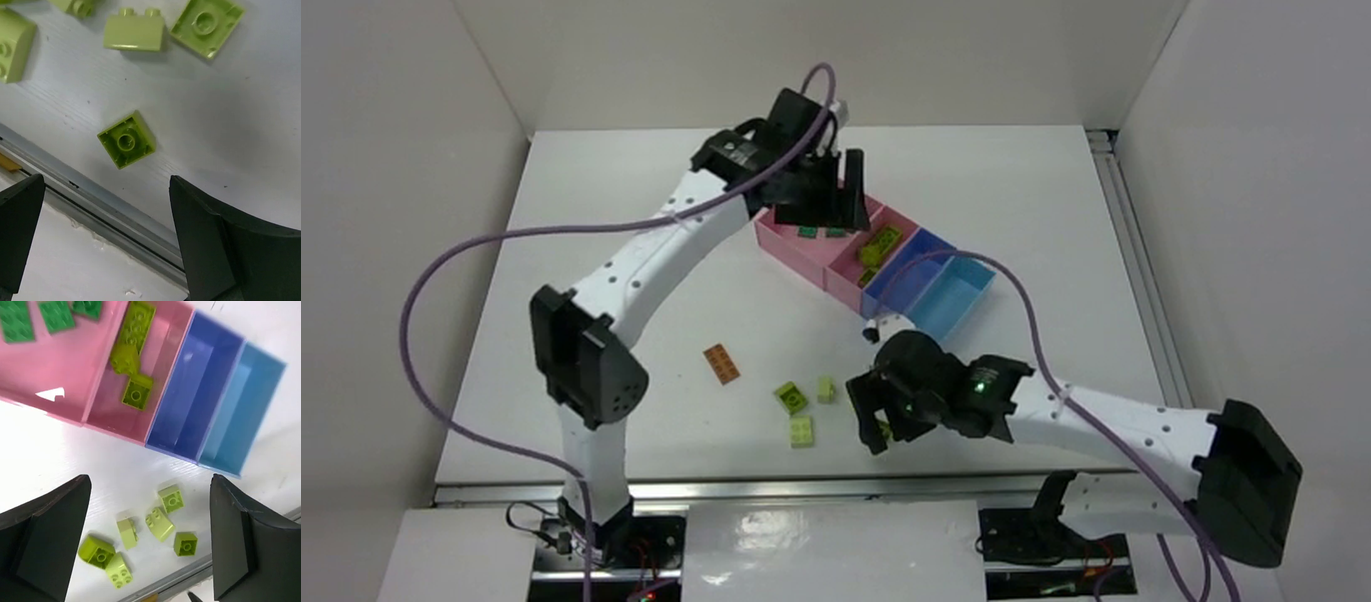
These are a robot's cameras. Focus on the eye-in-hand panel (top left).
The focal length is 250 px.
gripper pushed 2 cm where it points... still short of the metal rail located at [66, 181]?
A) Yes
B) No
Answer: A
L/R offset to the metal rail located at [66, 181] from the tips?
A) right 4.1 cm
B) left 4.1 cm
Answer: B
